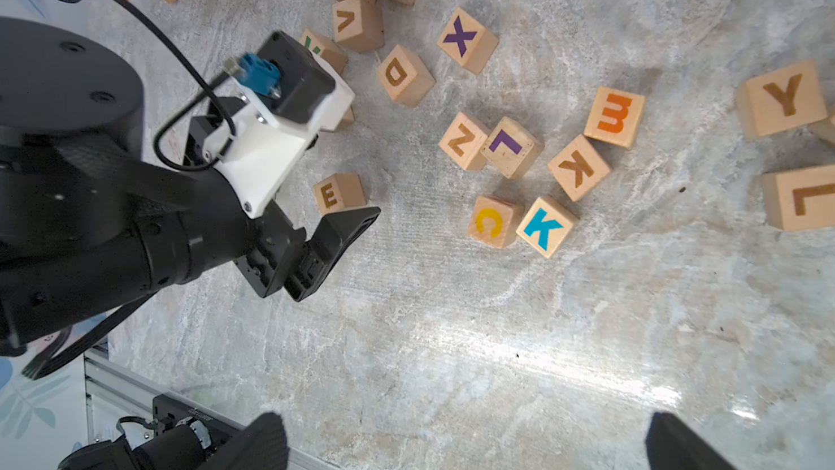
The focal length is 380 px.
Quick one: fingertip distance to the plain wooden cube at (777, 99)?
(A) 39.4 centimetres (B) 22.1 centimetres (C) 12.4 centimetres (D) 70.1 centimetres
B
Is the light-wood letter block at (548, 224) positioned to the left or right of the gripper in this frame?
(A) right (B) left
A
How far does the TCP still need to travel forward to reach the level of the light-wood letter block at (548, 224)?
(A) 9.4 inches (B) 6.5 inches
B
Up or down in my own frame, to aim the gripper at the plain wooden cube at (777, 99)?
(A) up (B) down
A
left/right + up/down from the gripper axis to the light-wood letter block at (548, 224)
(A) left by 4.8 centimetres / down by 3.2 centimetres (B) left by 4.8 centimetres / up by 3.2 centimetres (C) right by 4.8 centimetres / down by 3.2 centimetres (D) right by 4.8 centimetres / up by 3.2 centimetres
C
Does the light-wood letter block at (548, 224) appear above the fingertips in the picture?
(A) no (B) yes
B
